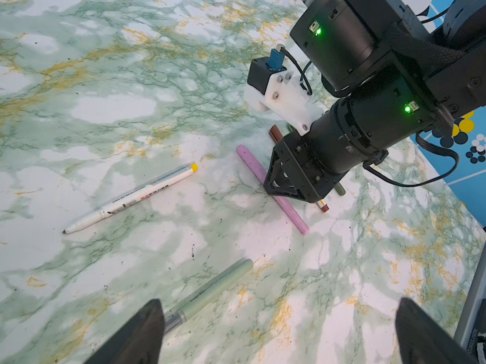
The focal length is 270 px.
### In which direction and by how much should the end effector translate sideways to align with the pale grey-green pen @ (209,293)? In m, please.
left 0.059 meters

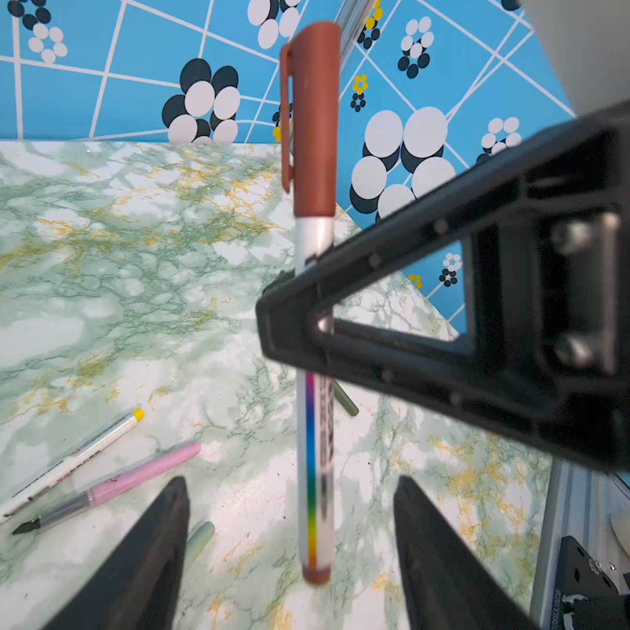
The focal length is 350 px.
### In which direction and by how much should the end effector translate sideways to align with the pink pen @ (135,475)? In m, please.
left 0.109 meters

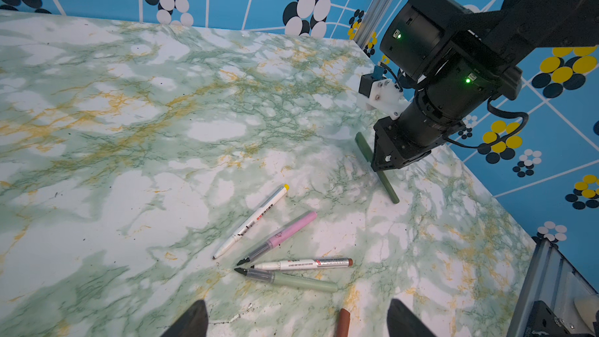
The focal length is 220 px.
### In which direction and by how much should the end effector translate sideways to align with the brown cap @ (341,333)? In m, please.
right 0.052 meters

